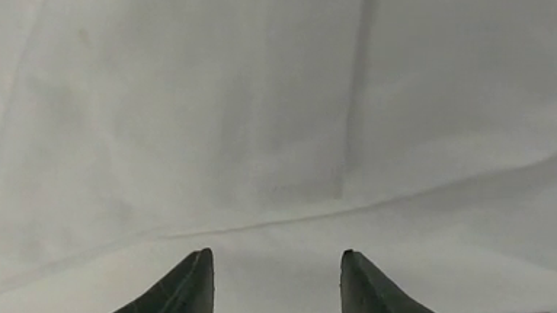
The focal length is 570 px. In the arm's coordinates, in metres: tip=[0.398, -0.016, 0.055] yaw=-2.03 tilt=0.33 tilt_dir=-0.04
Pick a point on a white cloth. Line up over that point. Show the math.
White cloth: pixel (441, 56)
Spot straight below the gripper: (295, 177)
Error right in the picture ≈ 0.040 m
Error up in the picture ≈ 0.043 m
Picture right, in the arm's axes = (cos(yaw), sin(yaw)) = (cos(-2.03), sin(-2.03)) = (-0.443, -0.896)
Picture up, in the arm's axes = (-sin(yaw), cos(yaw)) = (0.896, -0.443)
Move = error right × picture right + error up × picture up = 0.040 × (-0.443, -0.896) + 0.043 × (0.896, -0.443) = (0.021, -0.055) m
New position = tip + move = (0.398, -0.016) + (0.021, -0.055) = (0.419, -0.071) m
Length of the move = √(0.021² + (-0.055)²) = 0.059 m
Lined up already (within 0.02 m)? 0.059 ≥ 0.02, so no
